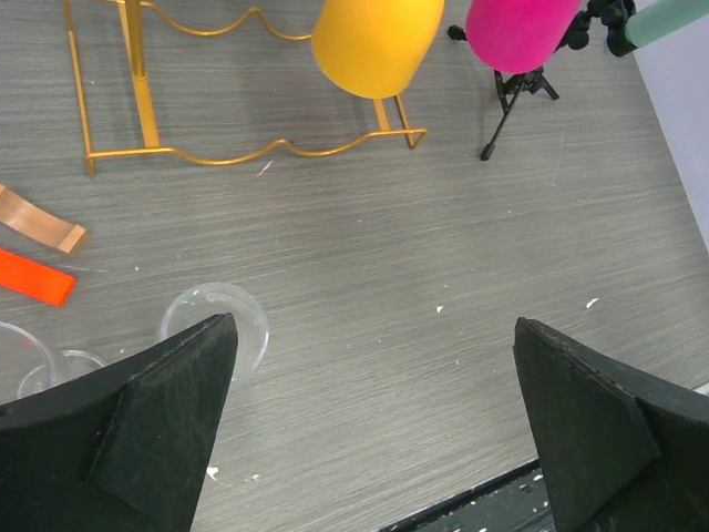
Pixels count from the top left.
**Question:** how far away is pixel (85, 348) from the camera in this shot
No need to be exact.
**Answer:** about 0.41 m

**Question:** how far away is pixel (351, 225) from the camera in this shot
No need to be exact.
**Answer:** about 0.52 m

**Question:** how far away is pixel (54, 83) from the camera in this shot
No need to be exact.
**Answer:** about 0.45 m

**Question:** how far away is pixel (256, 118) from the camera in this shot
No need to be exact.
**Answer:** about 0.52 m

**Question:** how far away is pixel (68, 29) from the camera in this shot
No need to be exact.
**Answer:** about 0.47 m

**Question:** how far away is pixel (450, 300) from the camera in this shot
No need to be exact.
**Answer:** about 0.54 m

